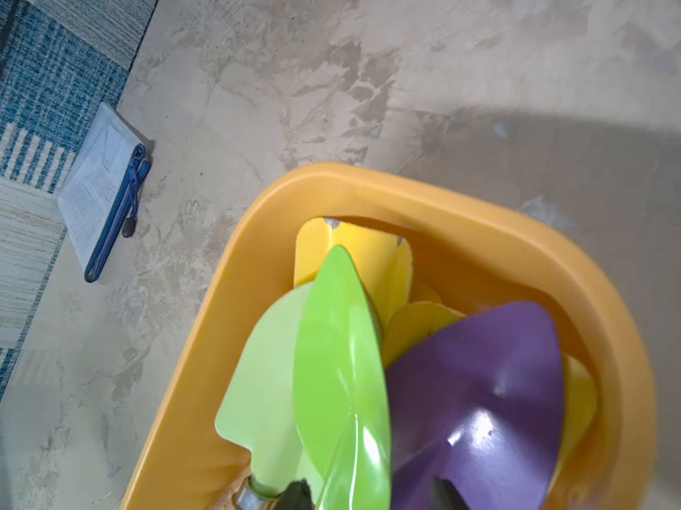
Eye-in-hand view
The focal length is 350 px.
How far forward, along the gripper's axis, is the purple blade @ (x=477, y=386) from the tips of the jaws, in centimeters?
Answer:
Still 3.0 cm.
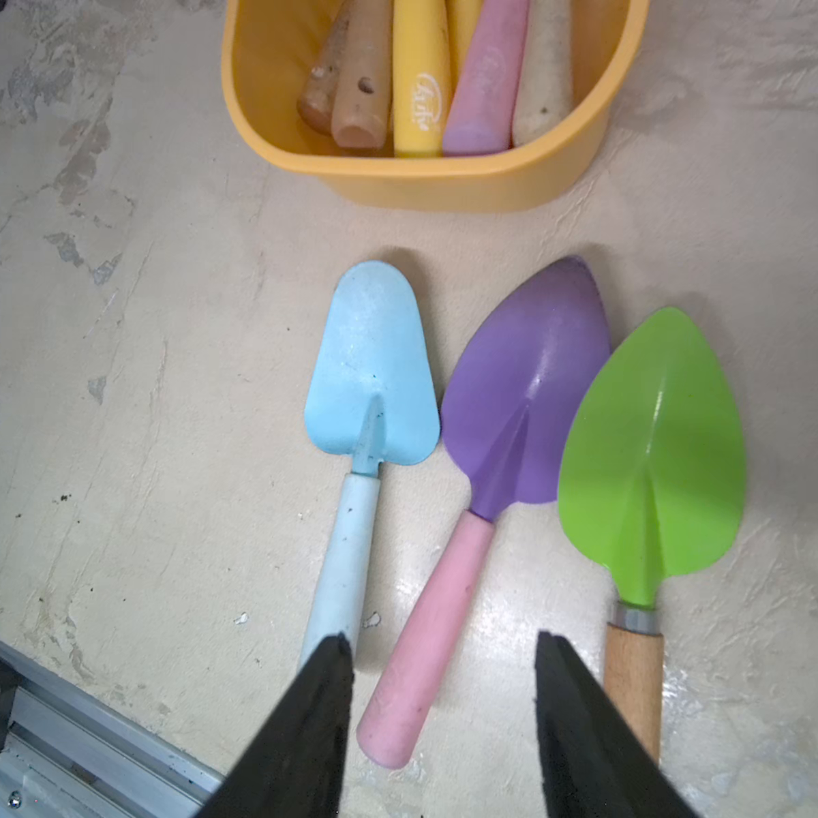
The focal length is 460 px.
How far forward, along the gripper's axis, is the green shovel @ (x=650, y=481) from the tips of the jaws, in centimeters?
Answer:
Still 10.2 cm.
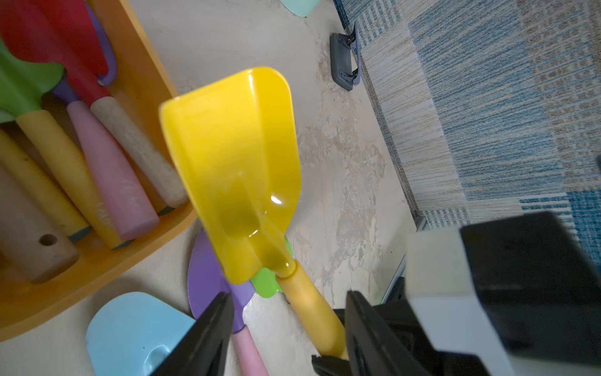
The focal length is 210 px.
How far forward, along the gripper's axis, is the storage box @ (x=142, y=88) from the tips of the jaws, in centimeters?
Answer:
Still 12.9 cm.
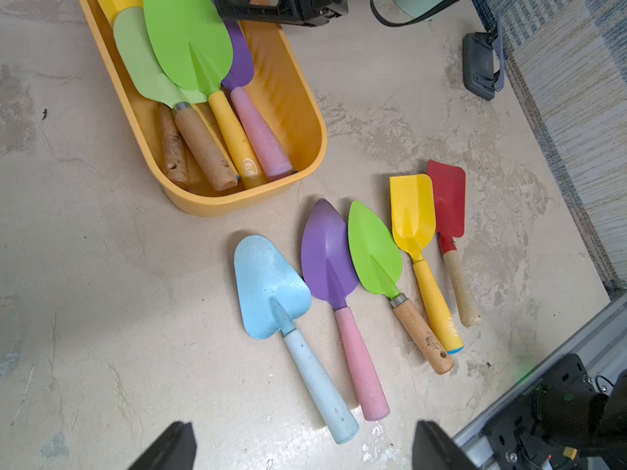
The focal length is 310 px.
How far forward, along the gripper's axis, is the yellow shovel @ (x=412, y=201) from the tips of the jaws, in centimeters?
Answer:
Still 30.3 cm.
